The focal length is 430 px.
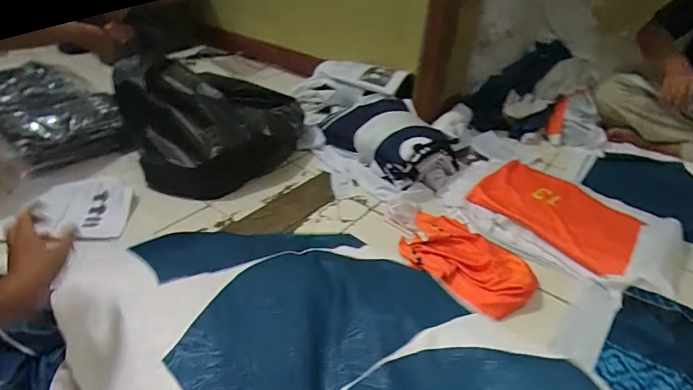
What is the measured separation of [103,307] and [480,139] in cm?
129.8

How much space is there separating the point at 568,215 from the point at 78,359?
3.501 feet

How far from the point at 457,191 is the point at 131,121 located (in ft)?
3.154

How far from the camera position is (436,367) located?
55.0 centimetres

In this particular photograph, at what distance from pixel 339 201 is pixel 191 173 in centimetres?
41.4

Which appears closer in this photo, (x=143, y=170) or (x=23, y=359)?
(x=23, y=359)

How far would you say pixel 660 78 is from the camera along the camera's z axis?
1307 mm

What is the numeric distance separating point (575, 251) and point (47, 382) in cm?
106.3

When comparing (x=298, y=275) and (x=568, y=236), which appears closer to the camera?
(x=298, y=275)

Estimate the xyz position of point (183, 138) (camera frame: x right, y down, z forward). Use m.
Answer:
(-0.446, -0.155, 1.158)

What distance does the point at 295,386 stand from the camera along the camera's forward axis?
1.750 ft

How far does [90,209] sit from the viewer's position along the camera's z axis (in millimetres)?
1026

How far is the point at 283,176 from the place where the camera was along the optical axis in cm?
122.6

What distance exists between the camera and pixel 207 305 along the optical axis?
62.3 centimetres

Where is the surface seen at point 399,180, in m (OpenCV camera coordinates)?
(0.148, -0.041, 1.205)

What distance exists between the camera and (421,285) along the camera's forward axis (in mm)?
682

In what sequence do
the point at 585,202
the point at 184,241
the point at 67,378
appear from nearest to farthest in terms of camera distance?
the point at 67,378
the point at 184,241
the point at 585,202

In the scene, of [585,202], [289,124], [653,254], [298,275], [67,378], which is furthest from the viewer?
[289,124]

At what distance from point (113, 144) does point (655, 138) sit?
177.7 cm

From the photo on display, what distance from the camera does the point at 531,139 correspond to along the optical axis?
1.553m

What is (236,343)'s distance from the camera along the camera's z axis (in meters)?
0.577

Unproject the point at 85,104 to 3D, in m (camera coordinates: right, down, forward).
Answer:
(-0.873, -0.303, 1.412)
